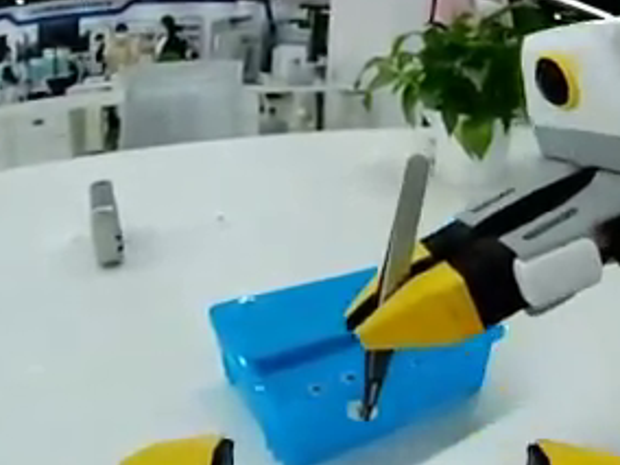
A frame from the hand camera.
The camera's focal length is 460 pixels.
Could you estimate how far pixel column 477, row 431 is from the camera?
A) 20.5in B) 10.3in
B)
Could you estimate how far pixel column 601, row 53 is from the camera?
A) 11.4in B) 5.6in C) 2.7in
B)
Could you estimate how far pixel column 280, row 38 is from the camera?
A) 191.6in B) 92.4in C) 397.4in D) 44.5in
A)
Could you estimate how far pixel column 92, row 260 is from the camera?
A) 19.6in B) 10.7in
A)
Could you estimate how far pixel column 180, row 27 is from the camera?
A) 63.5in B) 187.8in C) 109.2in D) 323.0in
B)
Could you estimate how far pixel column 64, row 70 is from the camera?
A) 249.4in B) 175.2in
B)
